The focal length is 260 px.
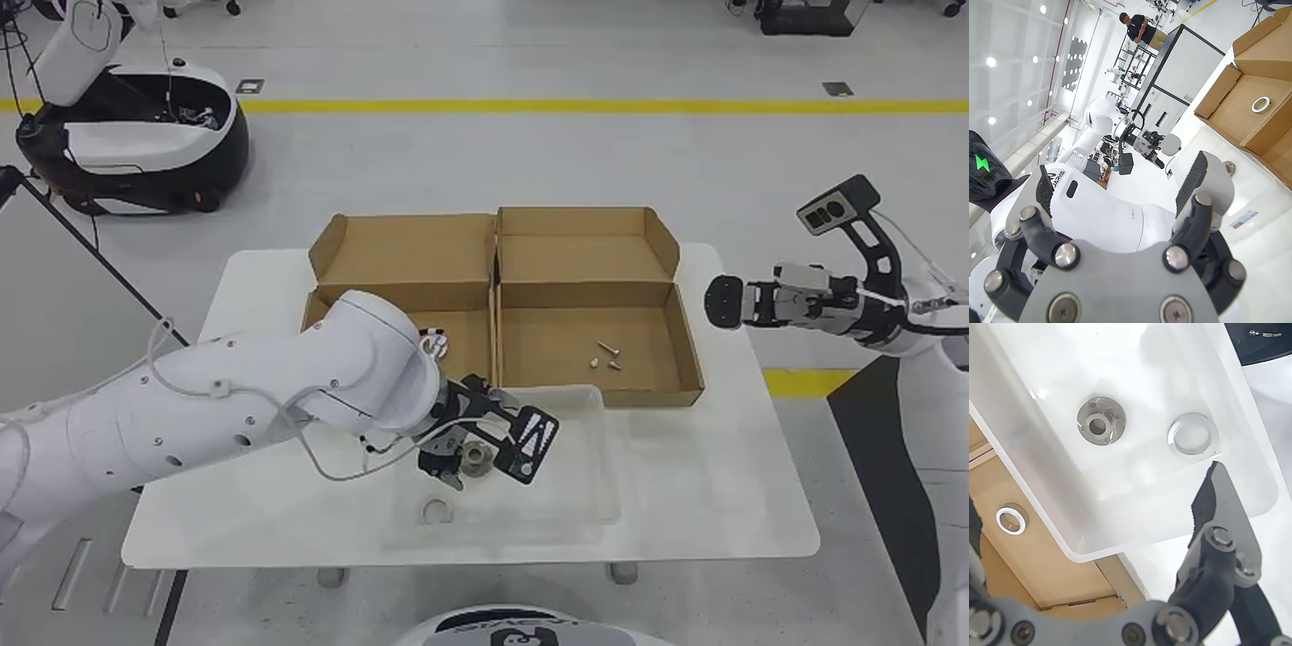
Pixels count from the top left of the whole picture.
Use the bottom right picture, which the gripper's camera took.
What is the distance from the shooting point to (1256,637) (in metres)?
0.078

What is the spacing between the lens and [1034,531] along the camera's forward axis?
1.302 feet

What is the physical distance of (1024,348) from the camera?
26.4cm

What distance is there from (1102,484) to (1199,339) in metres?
0.194

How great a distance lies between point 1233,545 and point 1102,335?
0.796 feet

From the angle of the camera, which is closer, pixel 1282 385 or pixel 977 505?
pixel 977 505

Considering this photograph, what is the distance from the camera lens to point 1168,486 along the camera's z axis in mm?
329

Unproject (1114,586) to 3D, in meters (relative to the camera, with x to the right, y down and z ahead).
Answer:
(-0.021, 0.127, 0.345)

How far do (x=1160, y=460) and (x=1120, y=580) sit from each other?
17.1 centimetres

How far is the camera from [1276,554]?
35.9cm

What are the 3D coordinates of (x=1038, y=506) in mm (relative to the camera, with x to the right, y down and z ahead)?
(-90, 22, 252)

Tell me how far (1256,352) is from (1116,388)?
50.6 cm

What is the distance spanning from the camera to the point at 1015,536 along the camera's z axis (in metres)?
0.408

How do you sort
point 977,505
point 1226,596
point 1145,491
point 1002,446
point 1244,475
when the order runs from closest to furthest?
1. point 1226,596
2. point 1002,446
3. point 1244,475
4. point 1145,491
5. point 977,505

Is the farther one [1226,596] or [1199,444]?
[1199,444]

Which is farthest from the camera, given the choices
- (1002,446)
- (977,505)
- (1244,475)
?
(977,505)

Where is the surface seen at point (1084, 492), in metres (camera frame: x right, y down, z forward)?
(-0.060, 0.010, 0.344)

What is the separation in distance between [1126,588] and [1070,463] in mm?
185

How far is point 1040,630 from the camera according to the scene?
2.41 inches

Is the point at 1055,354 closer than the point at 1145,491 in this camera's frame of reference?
Yes

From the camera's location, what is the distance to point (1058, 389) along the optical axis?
0.285m

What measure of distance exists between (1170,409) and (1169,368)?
0.139 ft

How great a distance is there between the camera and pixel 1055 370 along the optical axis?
0.899ft
